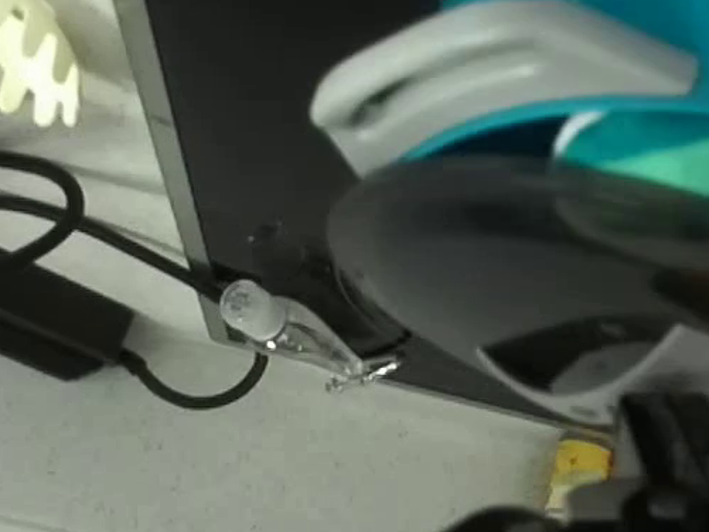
Of the lid at (537, 255) and the black cooktop at (252, 2), the more remote from the camera is the black cooktop.
In this image, pixel (273, 381) is behind pixel (389, 62) by roughly 40 cm.
Of pixel (2, 229) and pixel (422, 238), the one nearer the lens is pixel (422, 238).
